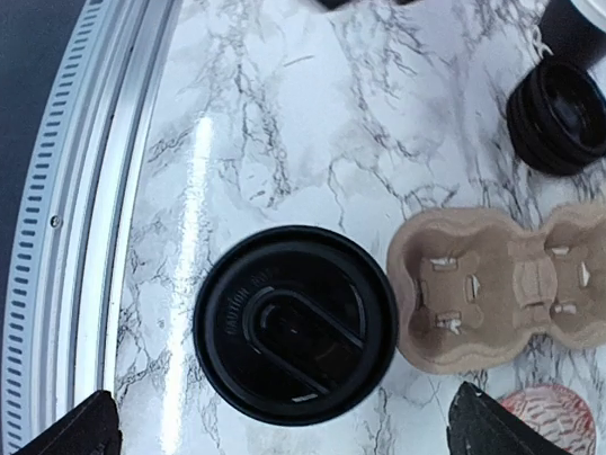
What distance separates the lidded coffee cup at pixel (294, 339) from the camera? Report lengths in inches. 5.9 in
please estimate depth for the point at (336, 396)
Report lengths in inches. 5.7 in
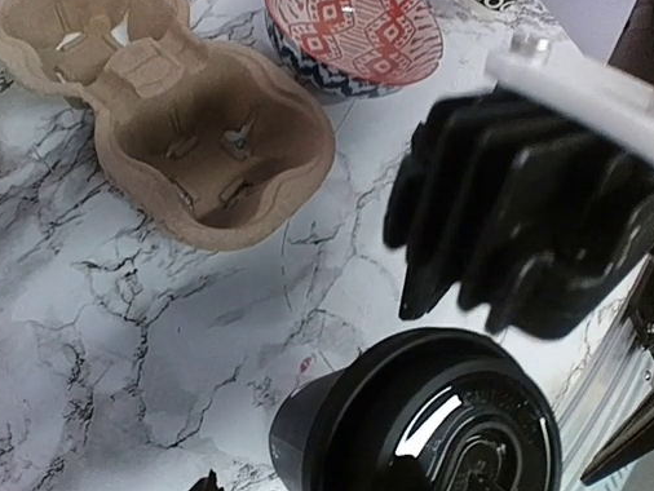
What distance separates the carrier at pixel (166, 110) from the camera? Report lengths in inches. 8.1 in
please estimate depth for the point at (440, 122)
Report lengths in inches. 2.1 in
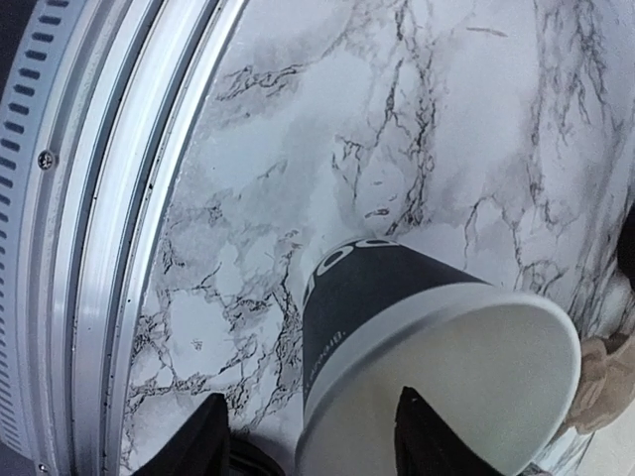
What distance separates the point at (458, 45) from the camera? Report lengths in inches. 6.0 in
please estimate depth for the point at (449, 181)
Report lengths in inches. 6.7 in
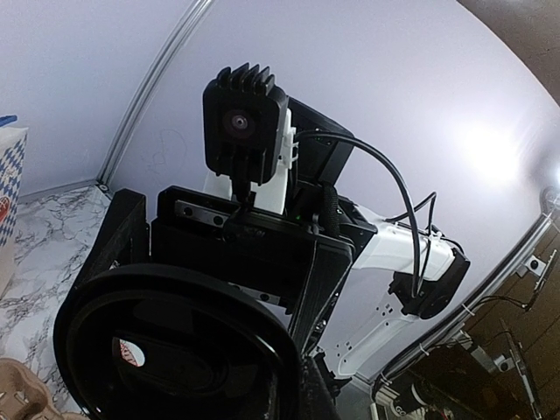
What distance separates the lid at pixel (166, 350) from the camera? Report lengths in inches. 3.5 in
please estimate depth for the point at (401, 150)
Report lengths in inches. 24.1 in
